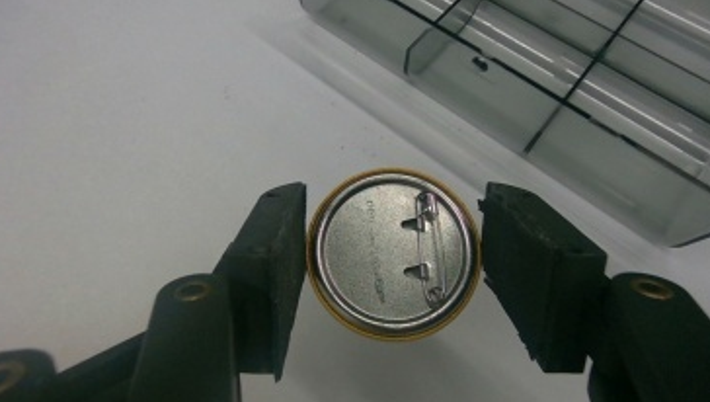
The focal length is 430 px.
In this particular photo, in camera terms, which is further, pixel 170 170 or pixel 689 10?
pixel 689 10

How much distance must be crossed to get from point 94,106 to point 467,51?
0.519 ft

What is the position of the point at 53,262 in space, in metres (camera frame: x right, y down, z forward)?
(-0.112, 0.023, 0.157)

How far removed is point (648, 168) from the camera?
0.419 feet

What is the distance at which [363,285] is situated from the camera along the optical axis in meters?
0.094

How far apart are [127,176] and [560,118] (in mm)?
164

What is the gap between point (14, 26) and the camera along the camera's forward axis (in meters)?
0.202

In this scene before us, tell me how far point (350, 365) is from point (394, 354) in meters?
0.016

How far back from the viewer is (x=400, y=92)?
188 mm

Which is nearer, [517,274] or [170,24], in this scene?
[517,274]

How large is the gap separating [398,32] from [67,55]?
0.155m

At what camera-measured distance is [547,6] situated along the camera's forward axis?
0.204m

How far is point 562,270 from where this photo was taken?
2.69 inches

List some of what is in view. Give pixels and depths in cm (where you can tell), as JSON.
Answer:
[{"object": "white desk", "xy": [90, 104], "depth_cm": 18.5}, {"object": "clear divided box", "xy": [570, 65]}, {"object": "round pin badge", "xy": [393, 254], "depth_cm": 9.6}]

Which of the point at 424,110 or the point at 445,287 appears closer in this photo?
the point at 445,287

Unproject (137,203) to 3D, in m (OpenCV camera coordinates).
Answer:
(-0.085, 0.001, 0.166)

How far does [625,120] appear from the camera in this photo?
0.178 meters

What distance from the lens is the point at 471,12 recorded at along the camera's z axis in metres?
0.194
